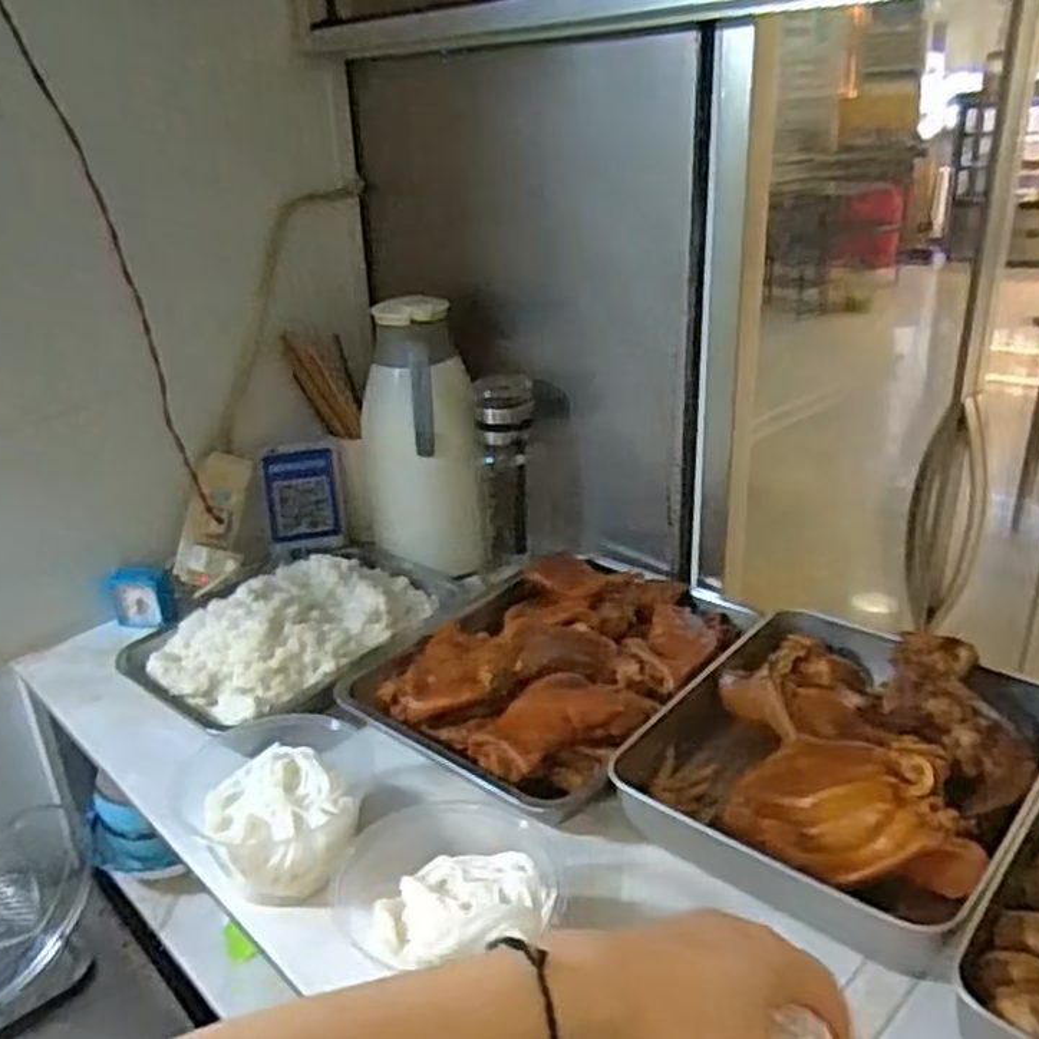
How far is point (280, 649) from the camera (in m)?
0.910
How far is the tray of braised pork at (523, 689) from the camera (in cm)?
86.3
